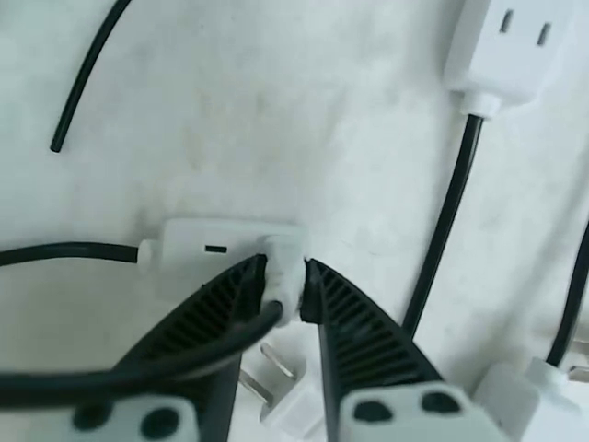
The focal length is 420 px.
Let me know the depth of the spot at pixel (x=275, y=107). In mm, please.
124 millimetres or so.

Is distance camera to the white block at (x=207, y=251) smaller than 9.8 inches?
yep

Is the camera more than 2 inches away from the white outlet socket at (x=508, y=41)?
yep

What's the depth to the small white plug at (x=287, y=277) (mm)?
About 120 millimetres from the camera.

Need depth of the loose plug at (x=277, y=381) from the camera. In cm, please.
About 13.9 centimetres from the camera.

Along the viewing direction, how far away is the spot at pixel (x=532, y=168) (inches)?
Somewhere near 5.0 inches.

